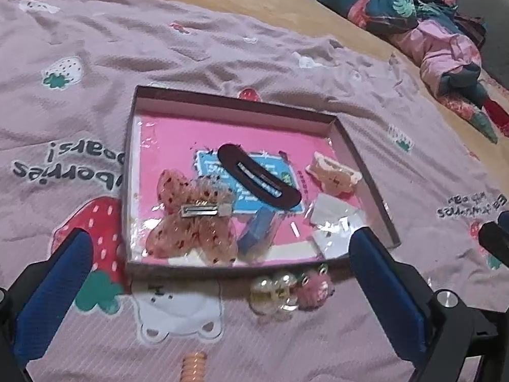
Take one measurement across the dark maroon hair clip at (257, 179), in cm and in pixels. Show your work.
Real size ≈ 11.2 cm
Edges: (217, 150), (295, 207)
Size in the image = √((295 - 217)² + (207 - 150)²) = 97 px
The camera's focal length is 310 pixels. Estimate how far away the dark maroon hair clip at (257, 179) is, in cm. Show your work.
Depth = focal length × real size / size in the image = 310 × 11.2 / 97 = 35.8 cm
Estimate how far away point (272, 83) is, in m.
0.51
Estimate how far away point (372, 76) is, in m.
0.72
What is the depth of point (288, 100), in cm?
51.0
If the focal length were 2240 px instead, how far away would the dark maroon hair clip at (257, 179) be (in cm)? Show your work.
Depth = focal length × real size / size in the image = 2240 × 11.2 / 97 = 258.6 cm
